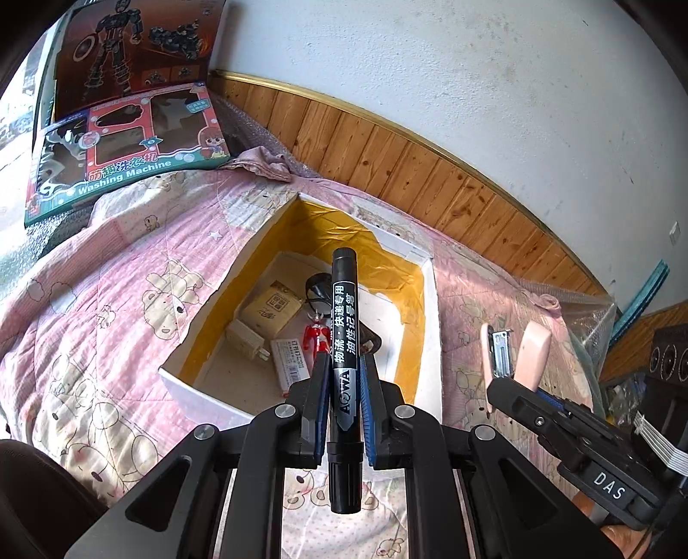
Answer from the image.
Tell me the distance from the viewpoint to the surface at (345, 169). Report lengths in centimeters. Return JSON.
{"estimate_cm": 66.3}
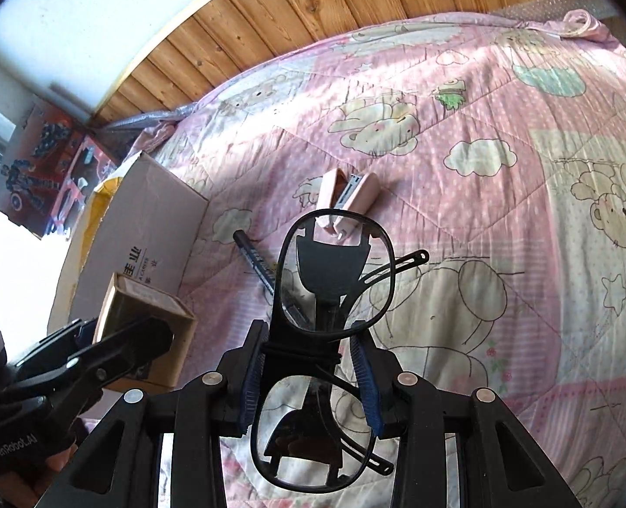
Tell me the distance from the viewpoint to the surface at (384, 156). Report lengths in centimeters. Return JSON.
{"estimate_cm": 23.5}
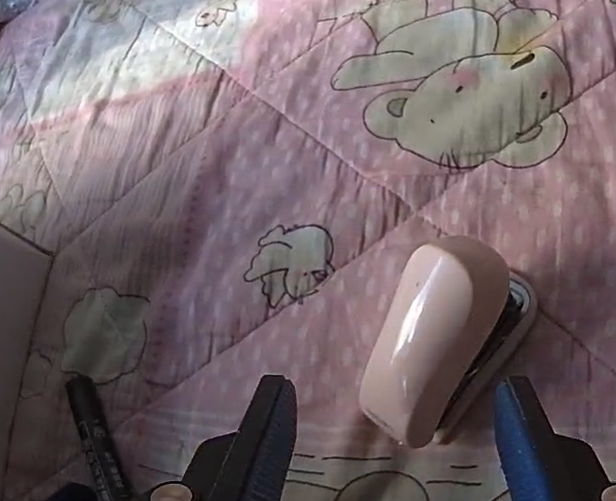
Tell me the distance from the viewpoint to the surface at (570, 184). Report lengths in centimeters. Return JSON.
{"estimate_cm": 17.2}
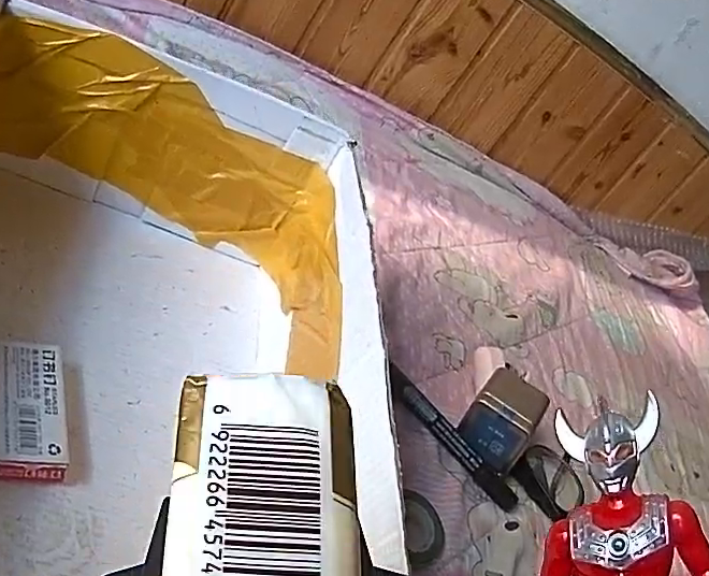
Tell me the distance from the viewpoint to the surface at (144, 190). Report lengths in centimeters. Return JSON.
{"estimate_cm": 40.8}
